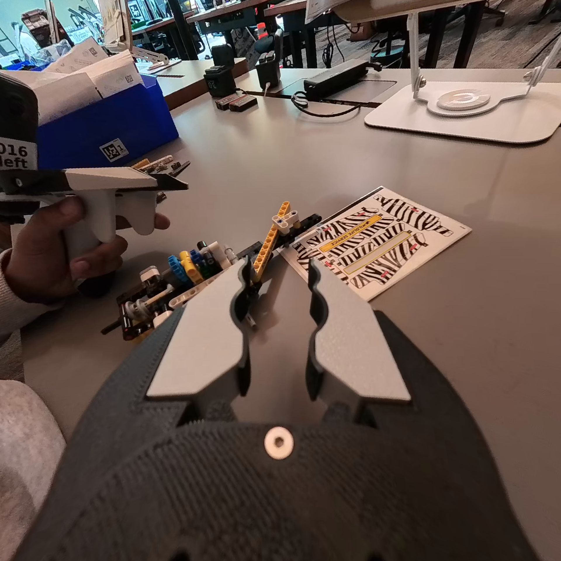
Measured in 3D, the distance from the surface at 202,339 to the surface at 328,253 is 6.8 inches.
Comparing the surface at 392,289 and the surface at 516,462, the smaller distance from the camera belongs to the surface at 516,462.
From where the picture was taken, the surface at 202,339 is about 3.1 inches away.
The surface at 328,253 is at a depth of 9.0 inches.
